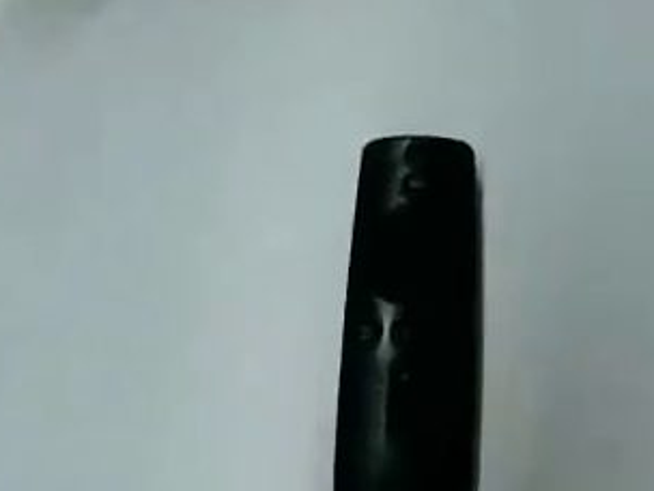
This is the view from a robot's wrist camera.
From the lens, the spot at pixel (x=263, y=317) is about 147 millimeters away.
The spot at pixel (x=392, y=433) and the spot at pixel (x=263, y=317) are 61 millimeters apart.
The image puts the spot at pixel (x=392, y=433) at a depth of 103 millimeters.
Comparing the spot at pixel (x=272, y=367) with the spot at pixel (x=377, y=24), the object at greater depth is the spot at pixel (x=377, y=24).
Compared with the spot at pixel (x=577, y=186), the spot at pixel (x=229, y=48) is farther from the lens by 58 millimeters.
